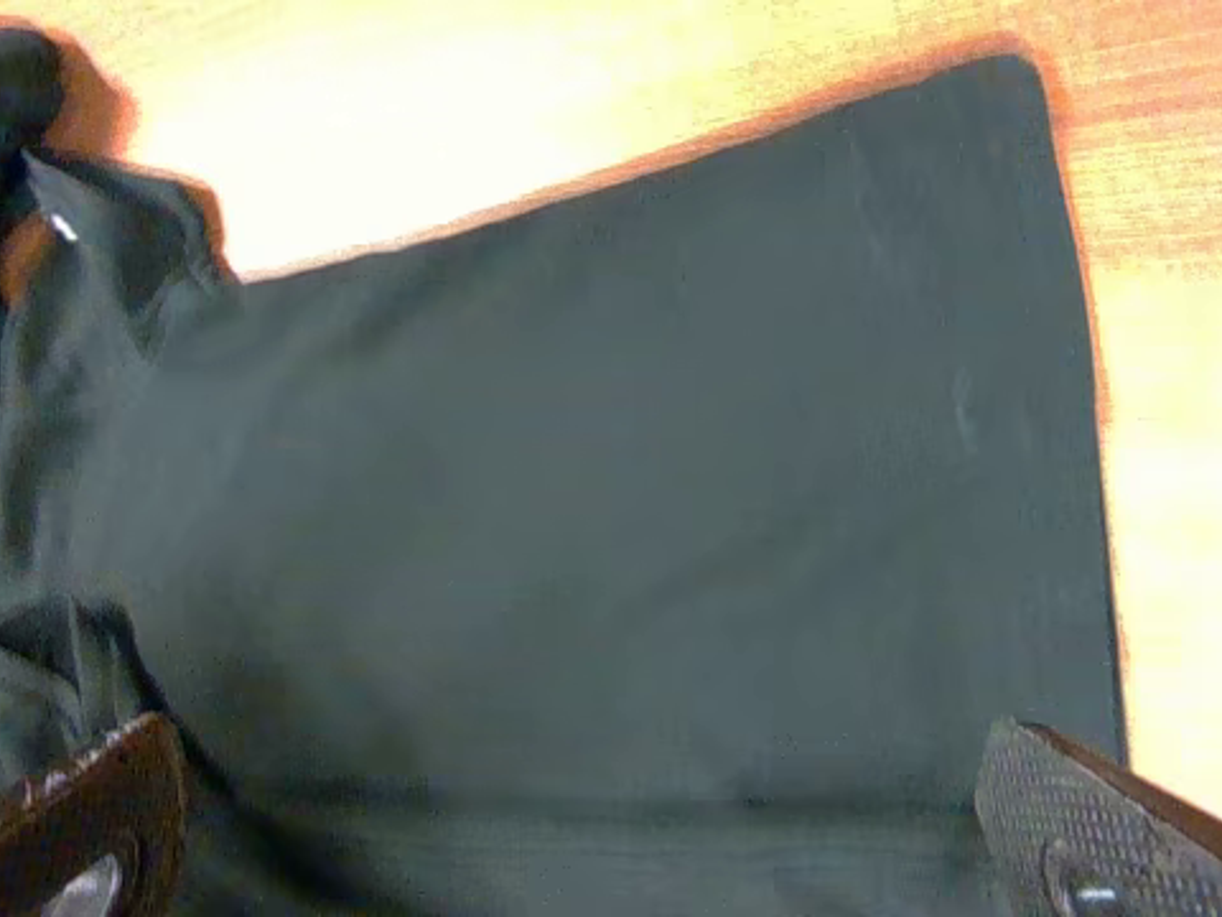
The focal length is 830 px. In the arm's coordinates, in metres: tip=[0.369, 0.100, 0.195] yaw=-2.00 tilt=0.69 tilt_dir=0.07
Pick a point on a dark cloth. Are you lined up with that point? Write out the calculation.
Dark cloth: pixel (563, 518)
Spot straight below the gripper: (826, 652)
Offset right in the image ≈ -0.099 m
Offset up in the image ≈ 0.048 m
Image right, in the arm's axes = (cos(yaw), sin(yaw)) = (cos(-2.00), sin(-2.00)) = (-0.416, -0.909)
Image up, in the arm's axes = (-sin(yaw), cos(yaw)) = (0.909, -0.416)
Move = offset right · image right + offset up · image up = -0.099 · (-0.416, -0.909) + 0.048 · (0.909, -0.416) = (0.085, 0.070) m
Goal = tip + move = (0.369, 0.100) + (0.085, 0.070) = (0.454, 0.170) m
Length of the move = √(0.085² + 0.070²) = 0.110 m
Lined up (within 0.02 m)? 0.110 ≥ 0.02, so no
